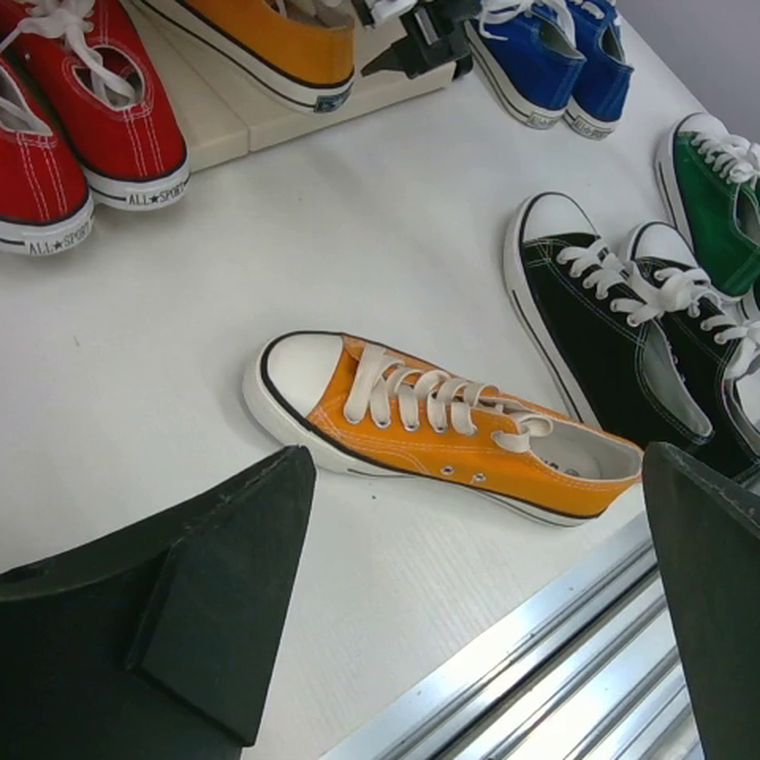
- Trimming a strip off just one side edge, which side, left or right, would you crop to cut out the orange shoe at (374,410) but keep the black shoe at (607,352)? Return JSON.
- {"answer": "left"}
- Would the left arm have the shorter reach to the black shoe at (607,352), if arms stood at the photo's left and right edges? Return JSON.
- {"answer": "no"}
- Rotating the picture 90 degrees counterclockwise, which would sit farther left, the orange shoe at (374,410) or the red shoe at (78,48)? Return JSON.
- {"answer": "the red shoe"}
- Tapping the orange shoe at (374,410) on its left side as the camera sees it: will that move the orange shoe at (374,410) away from the red shoe at (78,48)? Return JSON.
- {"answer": "yes"}
